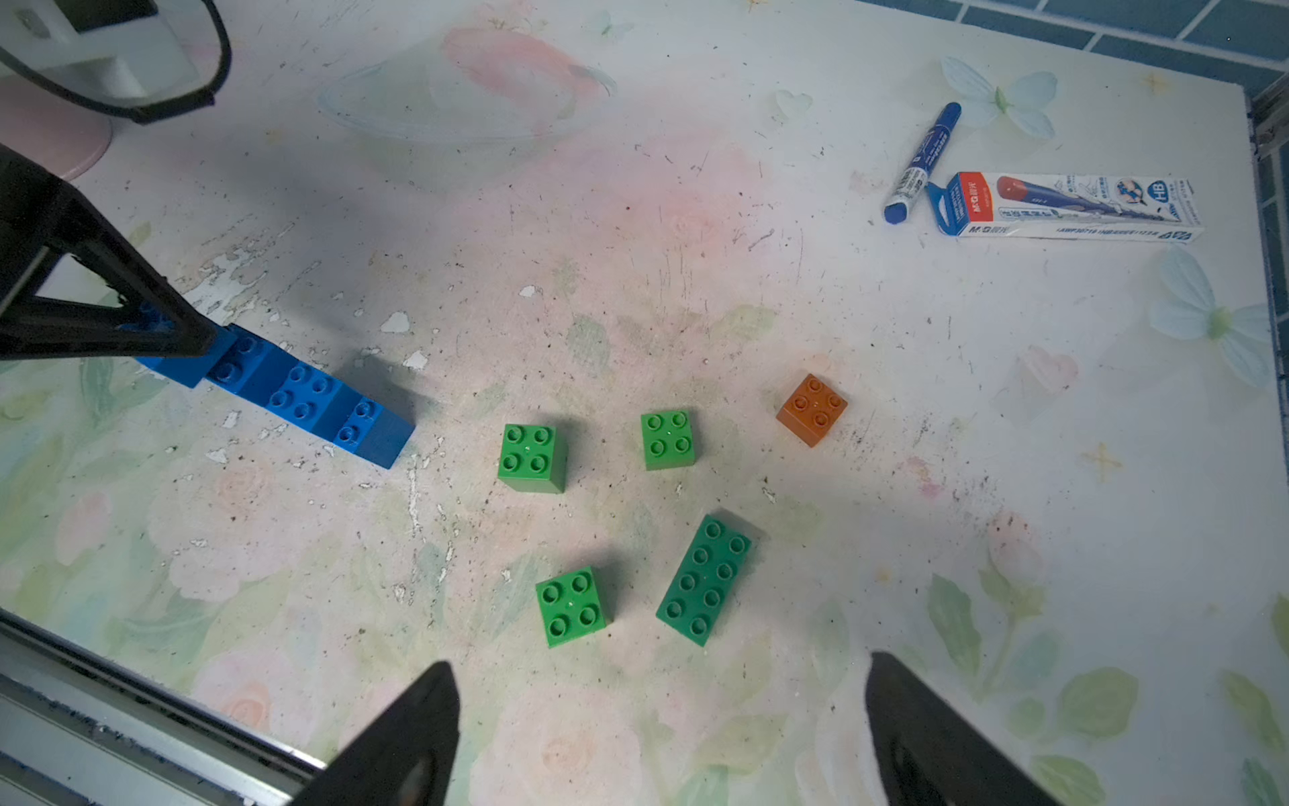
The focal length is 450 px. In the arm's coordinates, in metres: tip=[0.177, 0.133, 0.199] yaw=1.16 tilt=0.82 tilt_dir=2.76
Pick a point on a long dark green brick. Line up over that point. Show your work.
Long dark green brick: pixel (704, 578)
Where the gripper would land: (661, 624)
Error right in the picture ≈ 0.025 m
Error up in the picture ≈ 0.023 m
Picture right, in the arm's axes = (cos(yaw), sin(yaw)) = (cos(1.16), sin(1.16)) = (0.399, 0.917)
Picture up, in the arm's axes = (-sin(yaw), cos(yaw)) = (-0.917, 0.399)
Move = error right * picture right + error up * picture up = 0.025 * (0.399, 0.917) + 0.023 * (-0.917, 0.399) = (-0.011, 0.032) m
Target = tip + move = (0.177, 0.133) + (-0.011, 0.032) = (0.166, 0.165) m
Length of the move = sqrt((-0.011)^2 + 0.032^2) = 0.034 m
Lined up before moving (within 0.02 m)? 0.034 >= 0.02, so no
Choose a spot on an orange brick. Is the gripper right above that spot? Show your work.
Orange brick: pixel (812, 409)
Where the gripper would land: (661, 624)
Error right in the picture ≈ 0.098 m
Error up in the picture ≈ 0.120 m
Picture right, in the arm's axes = (cos(yaw), sin(yaw)) = (cos(1.16), sin(1.16)) = (0.399, 0.917)
Picture up, in the arm's axes = (-sin(yaw), cos(yaw)) = (-0.917, 0.399)
Move = error right * picture right + error up * picture up = 0.098 * (0.399, 0.917) + 0.120 * (-0.917, 0.399) = (-0.071, 0.138) m
Target = tip + move = (0.177, 0.133) + (-0.071, 0.138) = (0.106, 0.271) m
Length of the move = sqrt((-0.071)^2 + 0.138^2) = 0.155 m
Lined up (within 0.02 m)? 0.155 >= 0.02, so no
